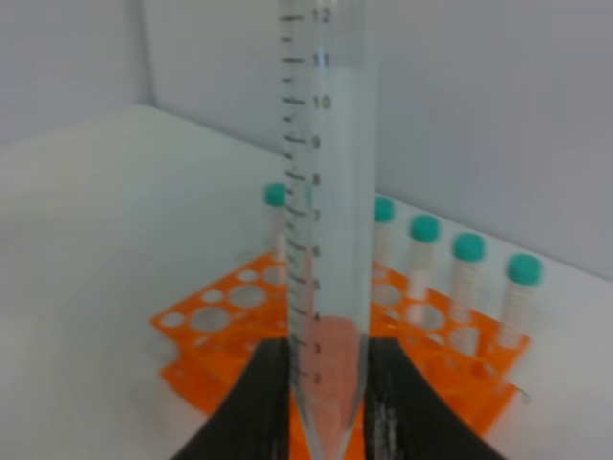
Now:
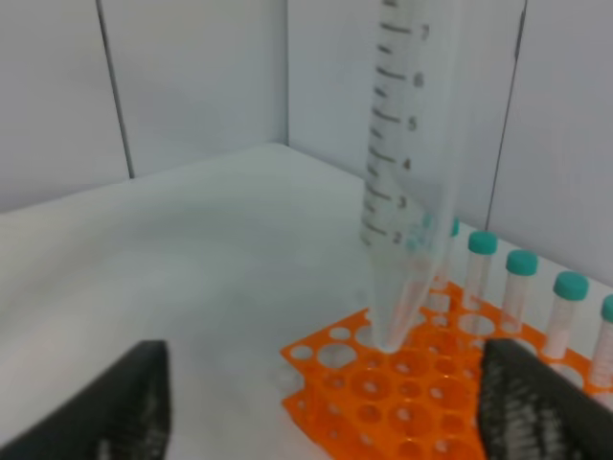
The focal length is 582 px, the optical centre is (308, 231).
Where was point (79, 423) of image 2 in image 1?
on the gripper
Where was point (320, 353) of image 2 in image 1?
[192, 318]
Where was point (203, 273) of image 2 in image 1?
[64, 248]
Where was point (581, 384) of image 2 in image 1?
[444, 321]
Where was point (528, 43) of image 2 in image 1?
out of view
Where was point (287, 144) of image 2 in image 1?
[156, 105]
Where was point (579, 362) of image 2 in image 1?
[440, 301]
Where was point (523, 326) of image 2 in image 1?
[391, 271]
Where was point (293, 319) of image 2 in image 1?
[166, 287]
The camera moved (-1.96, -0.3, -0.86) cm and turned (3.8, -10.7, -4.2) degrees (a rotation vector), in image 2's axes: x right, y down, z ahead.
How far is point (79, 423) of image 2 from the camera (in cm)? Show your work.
In image 1: it moves with the camera, so can't triangulate
Depth ≈ 8.6 cm
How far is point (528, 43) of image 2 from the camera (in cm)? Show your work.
In image 1: out of view, so can't triangulate
Depth ≈ 63.6 cm
